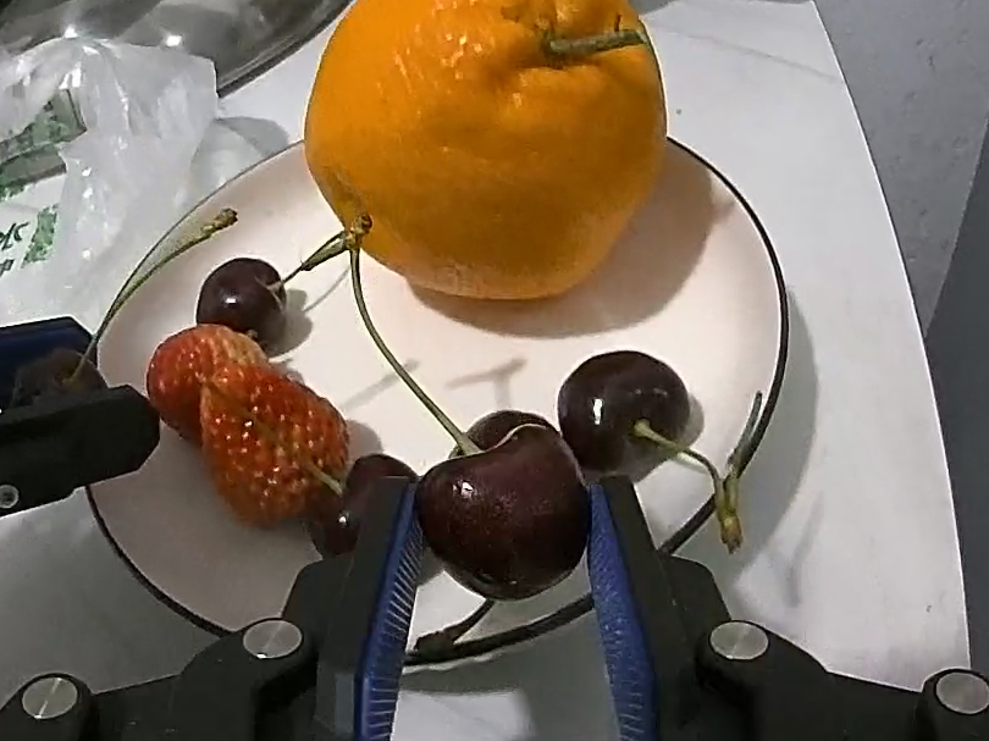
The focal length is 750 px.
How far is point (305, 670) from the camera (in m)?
0.074
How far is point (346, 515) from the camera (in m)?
0.149
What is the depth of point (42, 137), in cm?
32.5
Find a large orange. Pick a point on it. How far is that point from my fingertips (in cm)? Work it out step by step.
Where the fingertips would meet: at (506, 507), depth ≈ 12.9 cm
Large orange: at (495, 149), depth ≈ 15.5 cm
Forward = object depth − fingertip depth = 15.5 − 12.9 = 2.6 cm
Right of the fingertips ≈ -0.2 cm
Down from the fingertips ≈ -6.8 cm
Straight-line distance = √(forward² + right² + down²) = √(2.6² + (-0.2)² + (-6.8)²) = 7.3 cm
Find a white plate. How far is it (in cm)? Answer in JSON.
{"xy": [691, 287], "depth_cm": 20.1}
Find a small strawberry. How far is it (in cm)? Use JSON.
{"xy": [270, 436], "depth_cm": 15.5}
